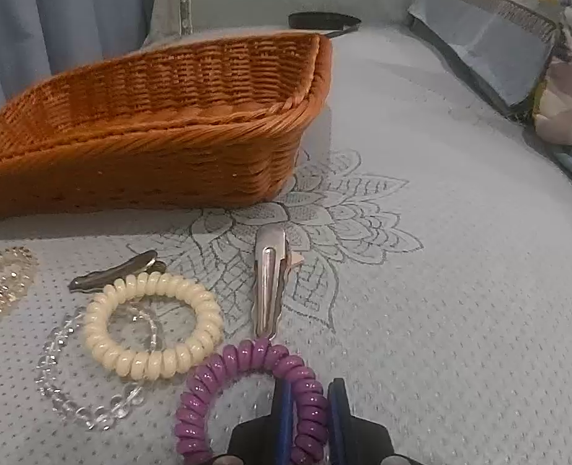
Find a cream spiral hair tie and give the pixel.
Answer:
(155, 326)

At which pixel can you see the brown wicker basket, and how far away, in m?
(164, 128), 0.158 m

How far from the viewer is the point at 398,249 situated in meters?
0.18

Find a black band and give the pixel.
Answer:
(325, 20)

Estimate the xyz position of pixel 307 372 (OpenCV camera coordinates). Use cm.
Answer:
(0.7, 4.7, 12.3)

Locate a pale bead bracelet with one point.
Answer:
(3, 273)

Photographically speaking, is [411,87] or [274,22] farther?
[274,22]

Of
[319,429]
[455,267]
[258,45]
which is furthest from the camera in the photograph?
[258,45]

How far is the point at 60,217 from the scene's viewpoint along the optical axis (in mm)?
225

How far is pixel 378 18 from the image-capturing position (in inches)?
36.25

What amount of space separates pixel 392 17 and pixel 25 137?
3.144ft

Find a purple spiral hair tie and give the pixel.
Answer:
[244,382]

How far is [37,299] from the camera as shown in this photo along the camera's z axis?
0.17 meters

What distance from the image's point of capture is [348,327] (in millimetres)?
147

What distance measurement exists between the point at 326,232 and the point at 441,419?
4.21 inches

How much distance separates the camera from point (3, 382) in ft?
0.43

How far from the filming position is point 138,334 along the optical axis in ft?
0.49

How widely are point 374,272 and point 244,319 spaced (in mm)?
63

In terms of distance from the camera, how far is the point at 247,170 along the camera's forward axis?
7.15 inches

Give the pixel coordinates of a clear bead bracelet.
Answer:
(77, 388)

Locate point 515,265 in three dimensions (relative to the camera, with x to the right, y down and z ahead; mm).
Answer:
(123, 13, 179)

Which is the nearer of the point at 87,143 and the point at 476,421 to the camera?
the point at 476,421

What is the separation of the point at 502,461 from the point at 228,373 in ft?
0.35
